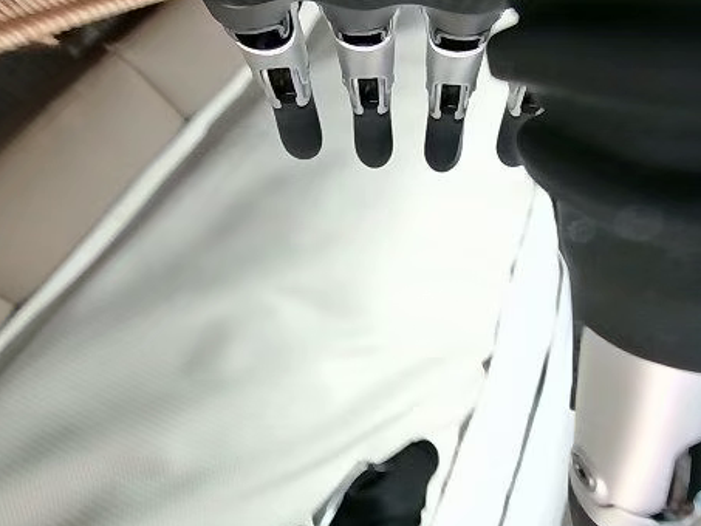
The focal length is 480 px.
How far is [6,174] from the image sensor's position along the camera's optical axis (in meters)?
0.405

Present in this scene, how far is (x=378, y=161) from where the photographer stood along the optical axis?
18.7 centimetres

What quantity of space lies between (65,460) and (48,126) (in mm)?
259

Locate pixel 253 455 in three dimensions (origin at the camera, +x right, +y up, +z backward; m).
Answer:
(-0.071, -0.145, -0.376)

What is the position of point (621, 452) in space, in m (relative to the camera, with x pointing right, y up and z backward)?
(0.040, -0.028, -0.068)

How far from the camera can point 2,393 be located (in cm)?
37.1

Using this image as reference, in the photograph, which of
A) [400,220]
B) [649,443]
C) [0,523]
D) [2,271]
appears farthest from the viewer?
[400,220]

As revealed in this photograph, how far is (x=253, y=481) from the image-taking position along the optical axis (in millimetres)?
374

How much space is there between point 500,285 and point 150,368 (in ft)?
1.551

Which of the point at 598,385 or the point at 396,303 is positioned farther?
the point at 396,303

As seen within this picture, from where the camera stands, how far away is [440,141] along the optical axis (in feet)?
0.558

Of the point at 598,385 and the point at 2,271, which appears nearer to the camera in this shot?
the point at 598,385

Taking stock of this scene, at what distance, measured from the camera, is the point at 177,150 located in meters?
0.481

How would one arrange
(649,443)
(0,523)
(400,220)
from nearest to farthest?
(649,443)
(0,523)
(400,220)

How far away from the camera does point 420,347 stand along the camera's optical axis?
51.9cm

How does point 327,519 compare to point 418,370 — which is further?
point 418,370

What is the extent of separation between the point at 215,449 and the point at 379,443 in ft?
0.584

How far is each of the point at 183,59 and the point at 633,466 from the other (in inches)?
20.10

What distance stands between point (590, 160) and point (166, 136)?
1.568 feet

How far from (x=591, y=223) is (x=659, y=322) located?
14 mm

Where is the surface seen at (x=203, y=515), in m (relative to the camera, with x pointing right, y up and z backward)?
(-0.100, -0.177, -0.354)

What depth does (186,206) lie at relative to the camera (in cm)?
44.3

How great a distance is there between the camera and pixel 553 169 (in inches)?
2.31
